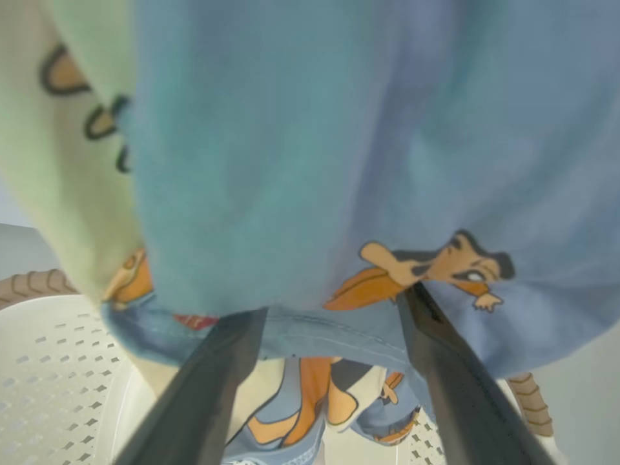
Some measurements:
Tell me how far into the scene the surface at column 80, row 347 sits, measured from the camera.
21.5 cm
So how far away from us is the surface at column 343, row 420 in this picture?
15.2 cm
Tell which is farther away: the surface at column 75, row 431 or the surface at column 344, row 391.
the surface at column 75, row 431
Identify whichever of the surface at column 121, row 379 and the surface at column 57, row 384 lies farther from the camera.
the surface at column 121, row 379
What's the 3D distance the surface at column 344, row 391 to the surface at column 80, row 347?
18.0 cm
